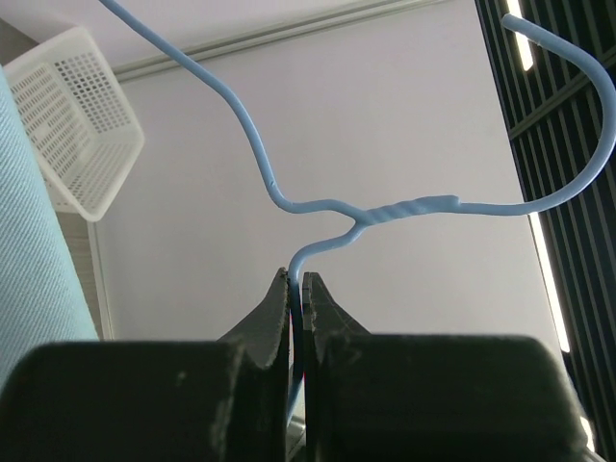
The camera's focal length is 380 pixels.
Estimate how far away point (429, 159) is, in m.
0.834
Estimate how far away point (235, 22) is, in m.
0.831
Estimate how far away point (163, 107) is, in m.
0.915
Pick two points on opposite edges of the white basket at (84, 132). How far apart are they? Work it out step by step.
True span ≈ 30.0 cm
Opposite edges: (50, 40), (110, 203)
Span in pixels = √((110 − 50)² + (203 − 40)²) = 174 px
